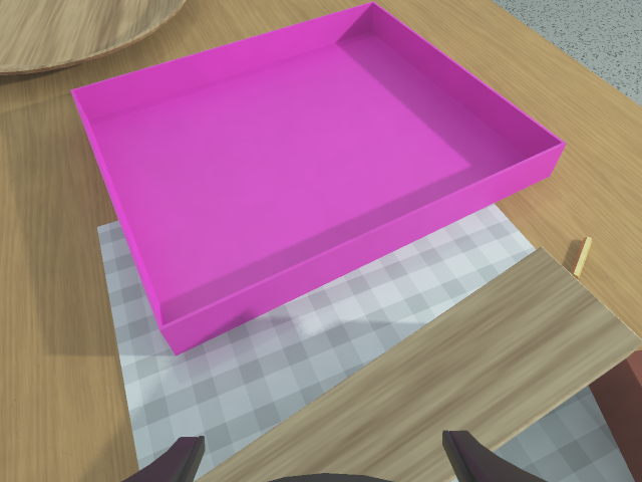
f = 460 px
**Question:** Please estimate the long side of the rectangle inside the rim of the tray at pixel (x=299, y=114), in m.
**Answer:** 0.251 m

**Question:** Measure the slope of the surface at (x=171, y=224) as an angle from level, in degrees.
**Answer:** 0 deg

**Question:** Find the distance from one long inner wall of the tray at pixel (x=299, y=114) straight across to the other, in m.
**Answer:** 0.212 m

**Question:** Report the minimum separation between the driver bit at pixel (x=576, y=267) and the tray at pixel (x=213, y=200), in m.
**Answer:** 0.047 m

